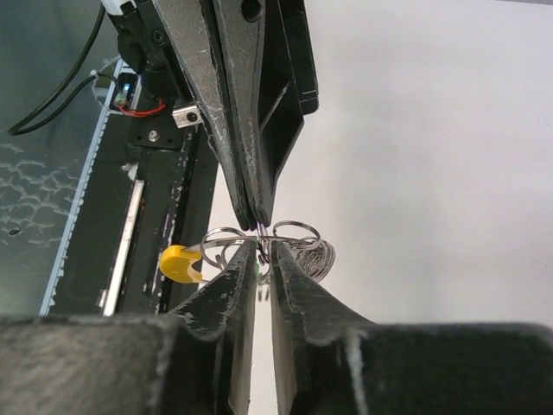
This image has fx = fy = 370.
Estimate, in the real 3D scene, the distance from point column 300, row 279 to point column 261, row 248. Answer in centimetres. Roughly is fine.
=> 3 cm
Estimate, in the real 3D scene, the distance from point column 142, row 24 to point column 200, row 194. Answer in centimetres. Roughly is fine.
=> 20 cm
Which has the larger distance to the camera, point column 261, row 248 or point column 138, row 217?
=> point column 138, row 217
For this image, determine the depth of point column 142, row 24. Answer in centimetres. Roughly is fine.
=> 38 cm
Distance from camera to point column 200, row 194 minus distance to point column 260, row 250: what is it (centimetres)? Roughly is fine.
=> 33 cm
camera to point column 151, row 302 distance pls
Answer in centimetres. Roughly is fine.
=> 41 cm
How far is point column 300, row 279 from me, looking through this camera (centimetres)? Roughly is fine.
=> 10 cm
